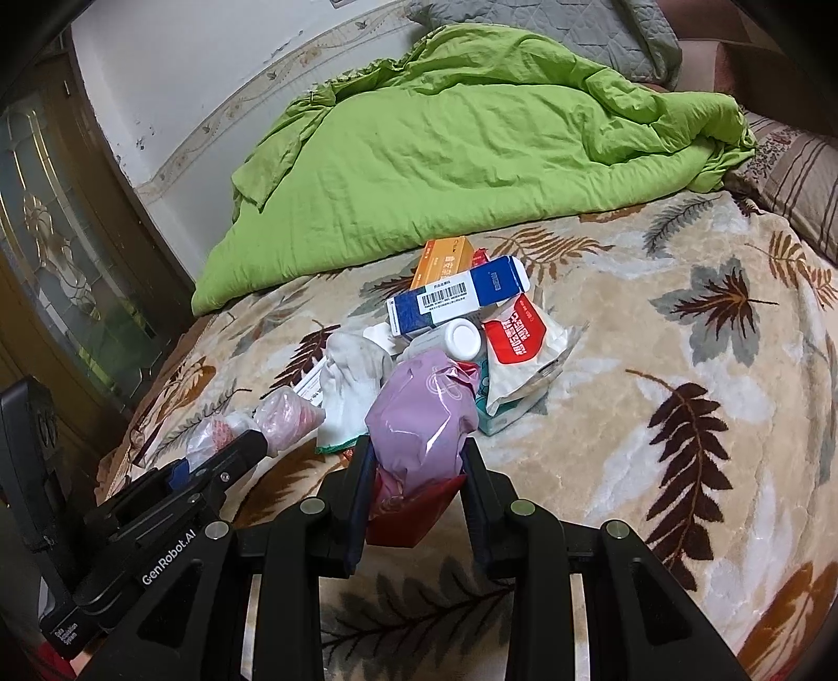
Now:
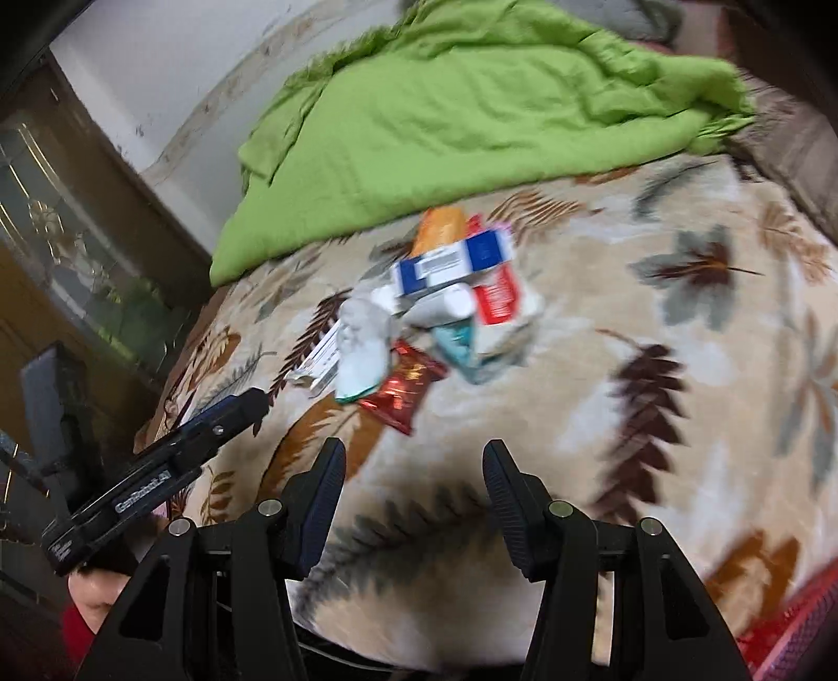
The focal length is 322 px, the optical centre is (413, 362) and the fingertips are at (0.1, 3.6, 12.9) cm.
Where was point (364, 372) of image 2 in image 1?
[351, 419]
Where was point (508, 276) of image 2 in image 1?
[526, 310]
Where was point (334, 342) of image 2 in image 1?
[317, 382]
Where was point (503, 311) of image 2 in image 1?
[522, 348]
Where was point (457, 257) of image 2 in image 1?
[463, 290]
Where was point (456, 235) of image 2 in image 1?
[463, 265]
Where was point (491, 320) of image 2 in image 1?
[507, 359]
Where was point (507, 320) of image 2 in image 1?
[528, 359]
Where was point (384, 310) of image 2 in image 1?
[379, 348]
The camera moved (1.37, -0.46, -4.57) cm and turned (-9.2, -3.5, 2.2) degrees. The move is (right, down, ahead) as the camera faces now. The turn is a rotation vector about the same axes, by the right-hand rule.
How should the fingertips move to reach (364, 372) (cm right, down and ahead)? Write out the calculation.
In image 1: (351, 419)
Lens distortion: small
Without the rotation = (351, 419) rotated by (9.2, 3.5, -2.2) degrees = (373, 368)
Parallax in x = 373 - 364 = 9 px, too small to triangulate
Depth by eye ≈ 29.9 cm
Right of the camera = (x - centre x) × depth / focal length = (364 - 413) × 29.9 / 322 = -4.5 cm
Down from the camera = (y - centre y) × depth / focal length = (372 - 362) × 29.9 / 322 = 0.9 cm
From the fingertips = (right, down, depth) - fingertips = (-4.5, 0.9, 29.9) - (0.1, 3.6, 12.9) = (-4.6, -2.7, 17.0) cm
Between the fingers? no
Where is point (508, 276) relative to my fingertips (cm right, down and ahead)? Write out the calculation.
In image 1: (526, 310)
Lens distortion: small
Without the rotation = (526, 310) rotated by (9.2, 3.5, -2.2) degrees = (551, 248)
Parallax in x = 551 - 508 = 43 px
Pixels from centre = 551 - 413 = 138 px
Depth = (focal length × move right - pixels from centre × move ahead) / parallax = (322 × 1.37 - 138 × (-4.57)) / 43 = (441.14 - (-630.66)) / 43 = 1071.8 / 43 = 24.9 cm
Right of the camera ≈ 7.8 cm
Down from the camera ≈ -7.0 cm
From the fingertips = (right, down, depth) - fingertips = (7.8, -7.0, 24.9) - (0.1, 3.6, 12.9) = (7.7, -10.6, 12.0) cm
Between the fingers? no
